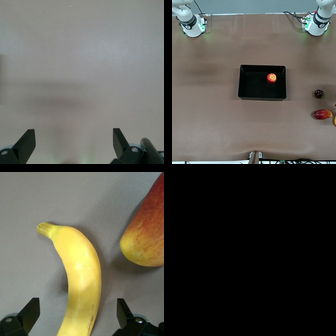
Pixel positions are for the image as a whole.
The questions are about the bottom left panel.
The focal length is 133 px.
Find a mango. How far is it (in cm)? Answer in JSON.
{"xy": [162, 223], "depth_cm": 10.2}
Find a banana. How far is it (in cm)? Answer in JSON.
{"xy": [80, 278], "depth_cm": 13.4}
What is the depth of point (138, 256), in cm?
11.8
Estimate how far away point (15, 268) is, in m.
0.192
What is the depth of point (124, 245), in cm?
12.5
